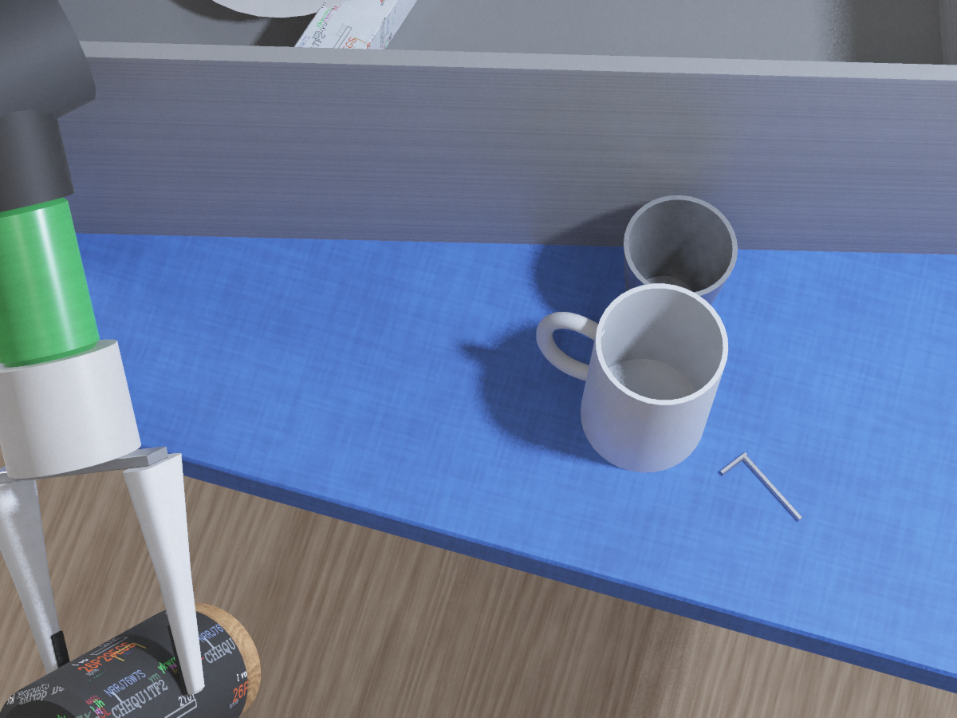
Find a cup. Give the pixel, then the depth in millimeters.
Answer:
(679, 246), 1660 millimeters

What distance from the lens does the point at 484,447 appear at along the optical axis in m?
1.642

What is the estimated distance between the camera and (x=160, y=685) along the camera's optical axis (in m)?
1.340

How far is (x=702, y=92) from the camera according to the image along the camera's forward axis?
1521 millimetres

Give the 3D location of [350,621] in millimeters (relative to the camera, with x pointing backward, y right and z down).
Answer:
(-2318, -110, 226)

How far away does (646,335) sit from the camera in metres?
1.635

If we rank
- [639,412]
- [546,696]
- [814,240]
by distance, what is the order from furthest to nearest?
1. [546,696]
2. [814,240]
3. [639,412]

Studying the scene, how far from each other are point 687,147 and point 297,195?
0.241 metres

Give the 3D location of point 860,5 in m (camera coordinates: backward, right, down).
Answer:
(-1.779, 0.252, -0.234)

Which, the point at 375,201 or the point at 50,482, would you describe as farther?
the point at 50,482

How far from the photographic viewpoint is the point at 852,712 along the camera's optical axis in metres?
2.307

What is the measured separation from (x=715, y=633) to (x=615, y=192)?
783 millimetres

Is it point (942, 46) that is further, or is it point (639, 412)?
point (942, 46)

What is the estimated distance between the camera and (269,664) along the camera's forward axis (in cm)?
229.9

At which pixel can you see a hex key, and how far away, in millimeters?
[763, 479], 1639 millimeters

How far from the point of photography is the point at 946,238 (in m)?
1.689

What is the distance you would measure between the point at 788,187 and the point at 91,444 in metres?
0.507

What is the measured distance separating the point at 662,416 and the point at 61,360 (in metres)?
0.397

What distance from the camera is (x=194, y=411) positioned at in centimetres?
164.3
